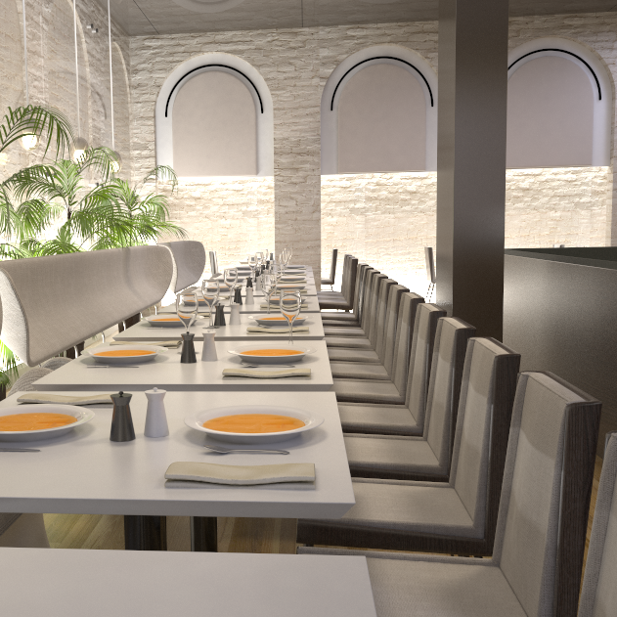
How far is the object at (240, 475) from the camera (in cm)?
163.8
